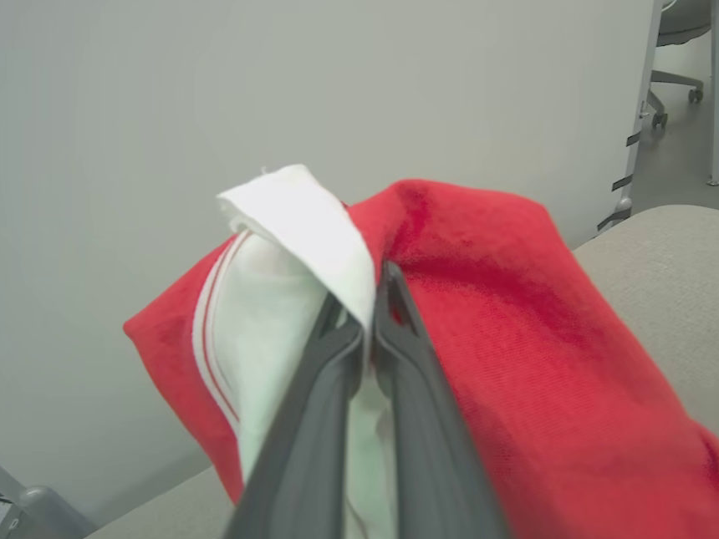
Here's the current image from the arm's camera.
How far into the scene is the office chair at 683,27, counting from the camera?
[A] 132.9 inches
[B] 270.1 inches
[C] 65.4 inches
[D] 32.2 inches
[C] 65.4 inches
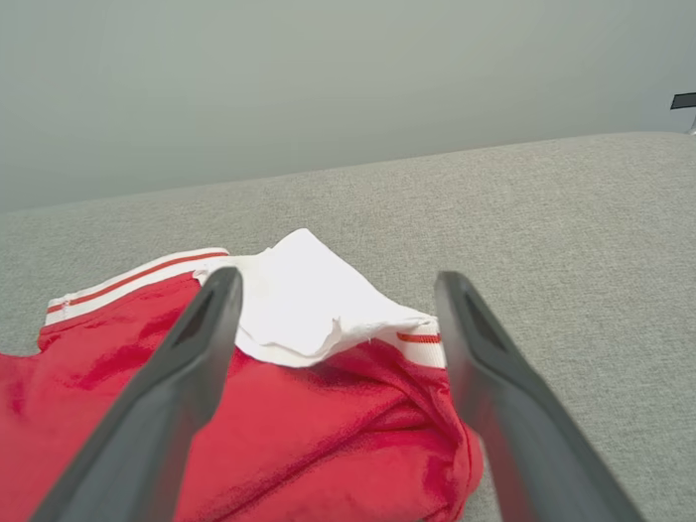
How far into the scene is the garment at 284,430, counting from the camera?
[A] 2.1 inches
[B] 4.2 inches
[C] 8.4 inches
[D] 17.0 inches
[C] 8.4 inches
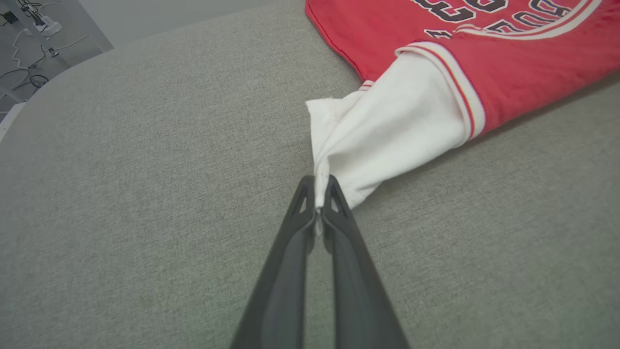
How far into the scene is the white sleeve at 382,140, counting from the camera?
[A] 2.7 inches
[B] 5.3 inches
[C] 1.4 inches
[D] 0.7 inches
[B] 5.3 inches
